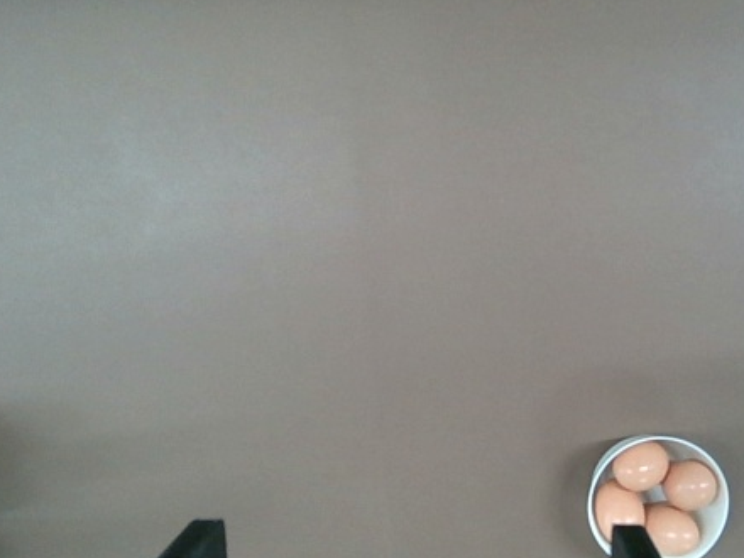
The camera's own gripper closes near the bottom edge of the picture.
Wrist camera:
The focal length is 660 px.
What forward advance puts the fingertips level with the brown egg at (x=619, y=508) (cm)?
36.1

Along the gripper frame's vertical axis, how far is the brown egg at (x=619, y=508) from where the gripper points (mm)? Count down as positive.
156

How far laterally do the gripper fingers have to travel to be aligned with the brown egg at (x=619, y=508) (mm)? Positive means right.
141

